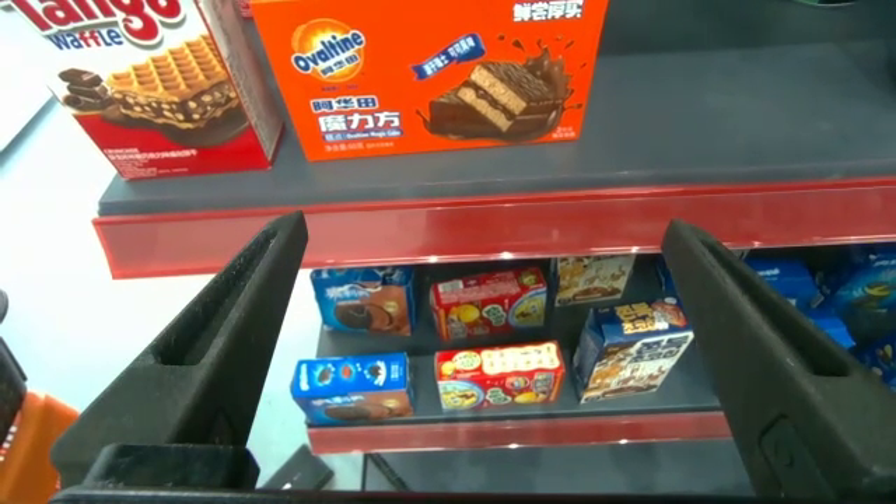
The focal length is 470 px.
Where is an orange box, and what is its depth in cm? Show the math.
Location: (409, 76)
Edge pixels: (277, 80), (590, 80)
Size in the image = 590 - 277 = 313 px
Actual size ≈ 16.3 cm
Distance = focal length * actual size / size in the image = 470 * 16.3 / 313 = 24.5 cm
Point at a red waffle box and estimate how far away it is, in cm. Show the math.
Location: (501, 375)
Edge pixels: (439, 382), (563, 370)
Size in the image = sqrt((563 - 439)^2 + (382 - 370)^2) = 125 px
Actual size ≈ 14.4 cm
Distance = focal length * actual size / size in the image = 470 * 14.4 / 125 = 54.1 cm
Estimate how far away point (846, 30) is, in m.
0.373
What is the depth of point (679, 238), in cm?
11.9
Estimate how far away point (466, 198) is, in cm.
25.6
